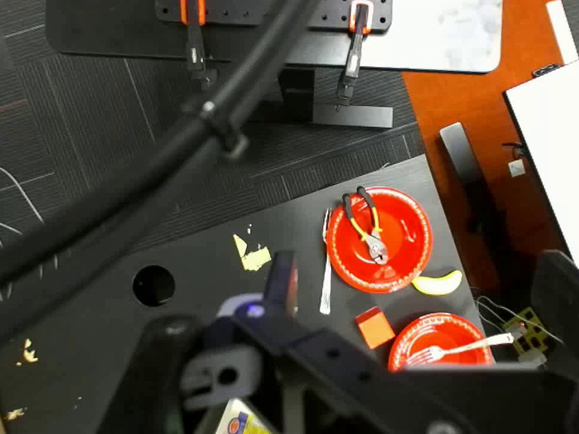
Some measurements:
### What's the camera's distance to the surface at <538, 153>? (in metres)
about 0.871 metres

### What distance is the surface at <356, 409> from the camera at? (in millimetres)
about 77 millimetres

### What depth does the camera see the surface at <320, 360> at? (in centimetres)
about 8.9 centimetres

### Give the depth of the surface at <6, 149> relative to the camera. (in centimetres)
about 162.3 centimetres

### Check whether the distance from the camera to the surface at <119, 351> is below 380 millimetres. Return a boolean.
false

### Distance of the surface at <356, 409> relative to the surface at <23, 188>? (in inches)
about 71.1 inches

